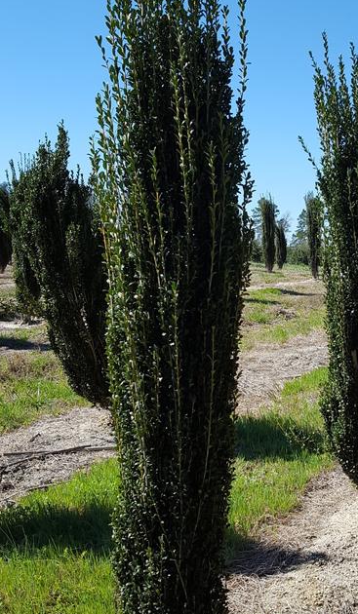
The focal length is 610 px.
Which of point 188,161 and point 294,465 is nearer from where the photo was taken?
point 188,161

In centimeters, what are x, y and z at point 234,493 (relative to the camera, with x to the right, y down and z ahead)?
(59, 199, 652)

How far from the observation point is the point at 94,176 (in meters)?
3.40

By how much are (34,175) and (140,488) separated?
7072mm

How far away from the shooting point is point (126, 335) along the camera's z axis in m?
3.26

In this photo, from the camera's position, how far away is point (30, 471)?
25.3 feet

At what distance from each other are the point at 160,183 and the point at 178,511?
68.4 inches

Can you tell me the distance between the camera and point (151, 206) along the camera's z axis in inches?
126

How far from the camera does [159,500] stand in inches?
129

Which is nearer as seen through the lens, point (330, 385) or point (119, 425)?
point (119, 425)

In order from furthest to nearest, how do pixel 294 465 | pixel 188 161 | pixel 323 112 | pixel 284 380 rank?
pixel 284 380 > pixel 294 465 > pixel 323 112 > pixel 188 161

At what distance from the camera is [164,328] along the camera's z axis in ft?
10.2

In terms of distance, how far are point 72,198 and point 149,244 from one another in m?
6.44

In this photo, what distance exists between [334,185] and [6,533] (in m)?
4.51

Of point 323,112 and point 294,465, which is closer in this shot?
point 323,112

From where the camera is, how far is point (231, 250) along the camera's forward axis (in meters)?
3.22

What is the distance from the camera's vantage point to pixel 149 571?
10.8ft

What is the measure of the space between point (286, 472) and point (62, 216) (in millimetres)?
4888

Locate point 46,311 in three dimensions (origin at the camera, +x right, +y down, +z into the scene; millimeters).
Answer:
(-1938, 61, 8958)

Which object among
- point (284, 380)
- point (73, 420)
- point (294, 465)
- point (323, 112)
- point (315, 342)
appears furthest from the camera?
point (315, 342)

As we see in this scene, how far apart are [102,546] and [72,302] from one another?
157 inches

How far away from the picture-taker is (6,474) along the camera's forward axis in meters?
7.62

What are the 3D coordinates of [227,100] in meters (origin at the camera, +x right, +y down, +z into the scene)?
(0.27, -1.15, 3.34)
